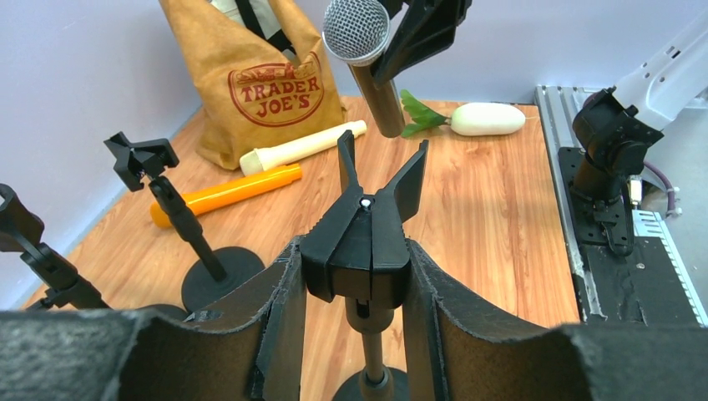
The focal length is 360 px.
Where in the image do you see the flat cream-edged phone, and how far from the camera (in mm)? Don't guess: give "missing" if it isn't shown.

missing

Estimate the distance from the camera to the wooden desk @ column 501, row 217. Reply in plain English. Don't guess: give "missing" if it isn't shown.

The wooden desk @ column 501, row 217 lies at roughly 523 mm from the camera.

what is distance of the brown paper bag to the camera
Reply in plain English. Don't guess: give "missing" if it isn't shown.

Measured from the camera, the brown paper bag is 585 mm away.

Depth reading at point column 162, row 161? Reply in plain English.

From the lens, point column 162, row 161 is about 323 mm away.

